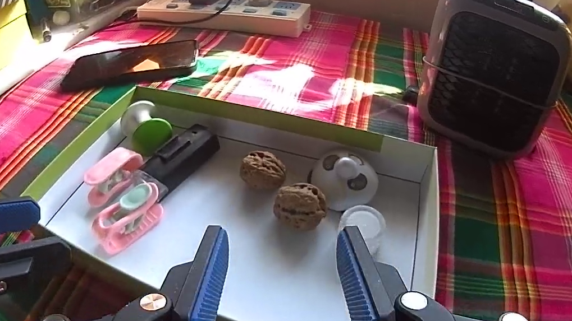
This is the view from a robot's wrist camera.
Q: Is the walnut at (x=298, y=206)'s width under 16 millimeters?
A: no
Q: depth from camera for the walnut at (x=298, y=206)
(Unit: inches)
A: About 7.6 inches from the camera.
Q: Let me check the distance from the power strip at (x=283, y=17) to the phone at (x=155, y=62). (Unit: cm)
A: Somewhere around 17.0 centimeters.
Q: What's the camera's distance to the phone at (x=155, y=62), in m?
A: 0.350 meters from the camera.
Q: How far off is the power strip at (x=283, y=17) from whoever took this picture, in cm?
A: Its depth is about 41.6 centimeters.
